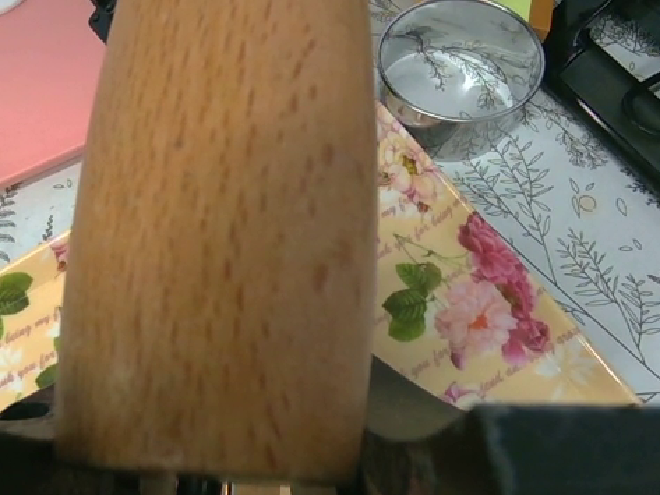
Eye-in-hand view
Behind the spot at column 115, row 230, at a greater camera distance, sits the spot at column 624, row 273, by 21.3 cm.
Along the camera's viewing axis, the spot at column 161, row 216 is 6.0 cm out.
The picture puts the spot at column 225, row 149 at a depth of 6.2 cm.
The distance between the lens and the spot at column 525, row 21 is 27.7 cm.
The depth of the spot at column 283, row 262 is 6.1 cm.
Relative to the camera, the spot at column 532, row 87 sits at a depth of 27.1 cm.
